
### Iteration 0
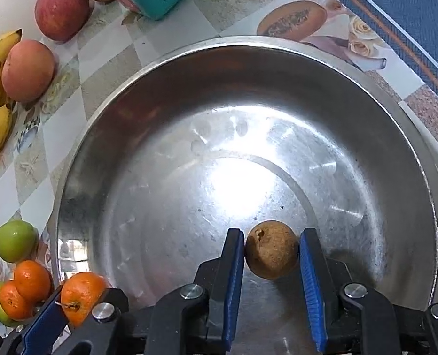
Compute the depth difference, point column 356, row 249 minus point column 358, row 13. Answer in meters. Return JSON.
{"value_m": -0.027}
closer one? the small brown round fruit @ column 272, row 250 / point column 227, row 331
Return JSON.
{"value": "point column 227, row 331"}
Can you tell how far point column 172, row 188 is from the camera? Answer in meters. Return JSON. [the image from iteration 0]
{"value_m": 0.185}
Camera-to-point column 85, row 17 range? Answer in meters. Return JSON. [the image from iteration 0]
{"value_m": 0.289}

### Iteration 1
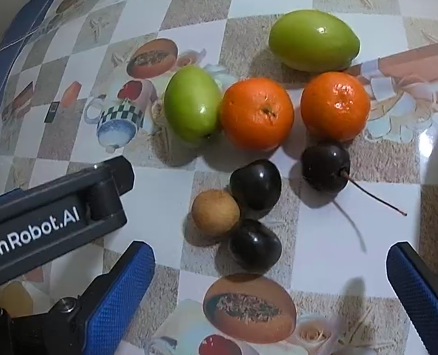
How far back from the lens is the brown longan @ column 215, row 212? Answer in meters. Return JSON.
{"value_m": 0.145}
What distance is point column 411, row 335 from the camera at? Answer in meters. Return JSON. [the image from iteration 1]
{"value_m": 0.108}
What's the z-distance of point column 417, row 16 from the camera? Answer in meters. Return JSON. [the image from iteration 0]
{"value_m": 0.142}
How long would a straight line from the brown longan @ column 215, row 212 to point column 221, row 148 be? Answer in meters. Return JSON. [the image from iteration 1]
{"value_m": 0.048}
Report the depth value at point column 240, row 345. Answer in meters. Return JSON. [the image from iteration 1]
{"value_m": 0.142}
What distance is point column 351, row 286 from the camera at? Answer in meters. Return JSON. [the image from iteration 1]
{"value_m": 0.129}
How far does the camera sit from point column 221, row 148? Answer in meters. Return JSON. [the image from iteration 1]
{"value_m": 0.177}
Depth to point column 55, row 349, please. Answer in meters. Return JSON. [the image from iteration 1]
{"value_m": 0.056}
